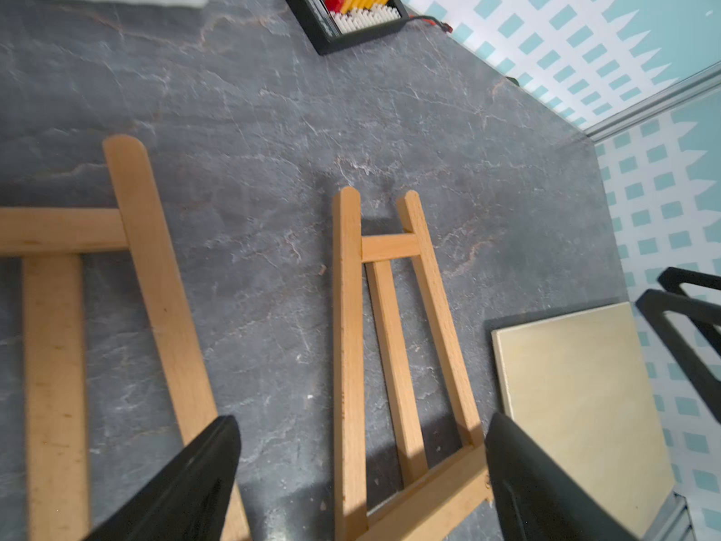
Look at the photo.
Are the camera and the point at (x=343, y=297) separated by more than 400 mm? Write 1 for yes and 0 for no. 0
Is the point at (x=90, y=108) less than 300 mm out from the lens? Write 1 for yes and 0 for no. 1
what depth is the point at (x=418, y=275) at 279 mm
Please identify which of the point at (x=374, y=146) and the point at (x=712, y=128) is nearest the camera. the point at (x=374, y=146)
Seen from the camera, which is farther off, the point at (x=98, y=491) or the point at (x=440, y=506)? the point at (x=440, y=506)
